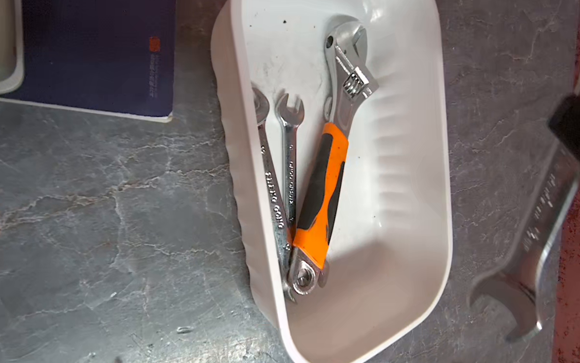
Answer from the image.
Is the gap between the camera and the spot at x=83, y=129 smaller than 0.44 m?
Yes
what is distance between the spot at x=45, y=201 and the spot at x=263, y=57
0.161 m
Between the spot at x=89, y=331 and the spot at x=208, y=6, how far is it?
0.202 m
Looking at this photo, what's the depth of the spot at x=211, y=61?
0.221 m
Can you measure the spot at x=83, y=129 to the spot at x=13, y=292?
0.089 m
